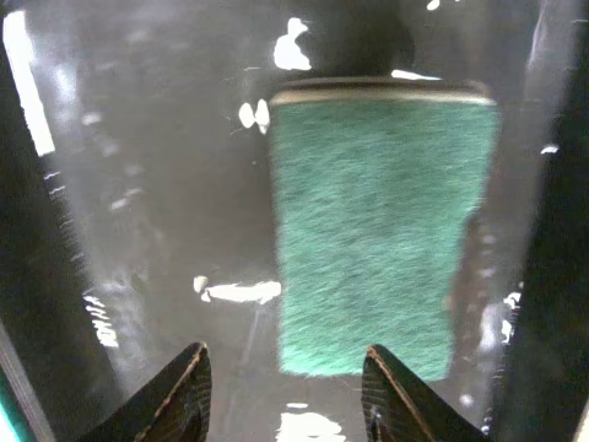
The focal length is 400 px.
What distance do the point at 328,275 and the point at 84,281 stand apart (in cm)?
11.0

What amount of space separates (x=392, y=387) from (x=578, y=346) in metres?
0.087

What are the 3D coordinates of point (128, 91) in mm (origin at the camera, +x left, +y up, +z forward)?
(55, 43, 129)

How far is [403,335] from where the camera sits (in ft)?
0.403

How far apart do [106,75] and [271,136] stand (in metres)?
0.058

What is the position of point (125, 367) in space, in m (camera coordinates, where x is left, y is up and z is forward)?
(0.080, -0.070, 0.186)

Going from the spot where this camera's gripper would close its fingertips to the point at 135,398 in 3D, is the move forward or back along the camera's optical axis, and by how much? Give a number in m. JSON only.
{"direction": "back", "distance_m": 0.029}

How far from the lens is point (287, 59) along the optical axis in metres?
0.121

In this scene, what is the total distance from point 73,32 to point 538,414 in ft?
0.675

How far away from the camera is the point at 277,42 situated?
4.67 inches

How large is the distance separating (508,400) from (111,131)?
18.6 centimetres

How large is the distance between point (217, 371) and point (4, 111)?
13.3cm

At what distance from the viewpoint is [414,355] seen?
0.126 meters

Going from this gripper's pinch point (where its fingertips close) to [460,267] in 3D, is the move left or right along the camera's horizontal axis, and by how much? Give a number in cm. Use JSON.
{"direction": "right", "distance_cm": 6.3}

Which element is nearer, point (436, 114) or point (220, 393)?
point (436, 114)

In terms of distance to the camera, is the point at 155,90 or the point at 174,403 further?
the point at 155,90

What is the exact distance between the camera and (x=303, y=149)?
4.07 inches

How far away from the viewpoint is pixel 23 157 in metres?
0.136

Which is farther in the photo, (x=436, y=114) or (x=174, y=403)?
(x=436, y=114)

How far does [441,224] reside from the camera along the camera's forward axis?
10.7 centimetres

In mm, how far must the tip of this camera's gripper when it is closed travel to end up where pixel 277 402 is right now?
106

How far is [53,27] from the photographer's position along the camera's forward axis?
12.2 centimetres

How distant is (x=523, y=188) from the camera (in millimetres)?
131

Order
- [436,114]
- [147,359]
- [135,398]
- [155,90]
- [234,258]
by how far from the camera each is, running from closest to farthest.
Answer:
[135,398]
[436,114]
[155,90]
[234,258]
[147,359]

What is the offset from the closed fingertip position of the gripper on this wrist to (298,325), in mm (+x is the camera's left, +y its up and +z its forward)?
(-4, 1, 31)

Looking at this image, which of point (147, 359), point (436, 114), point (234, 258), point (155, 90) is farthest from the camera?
point (147, 359)

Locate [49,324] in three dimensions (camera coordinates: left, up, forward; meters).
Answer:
(0.096, -0.041, 0.153)
